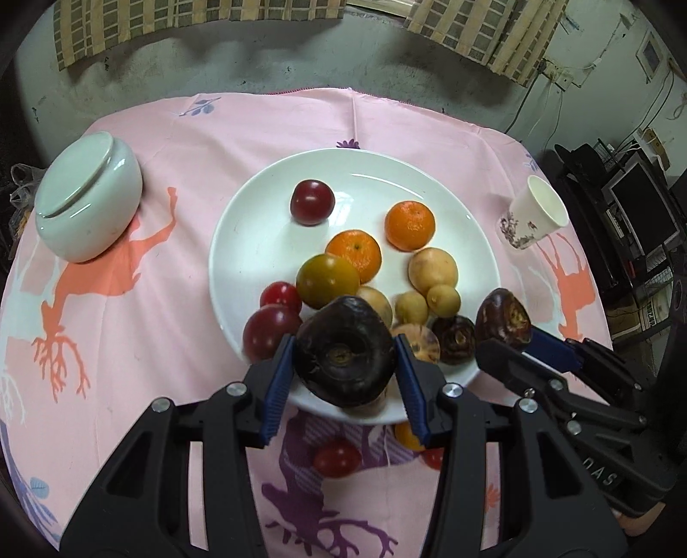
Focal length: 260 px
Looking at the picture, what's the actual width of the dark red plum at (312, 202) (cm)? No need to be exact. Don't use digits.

four centimetres

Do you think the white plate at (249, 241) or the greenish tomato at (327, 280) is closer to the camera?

the greenish tomato

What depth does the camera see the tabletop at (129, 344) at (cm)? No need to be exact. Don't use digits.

sixteen centimetres

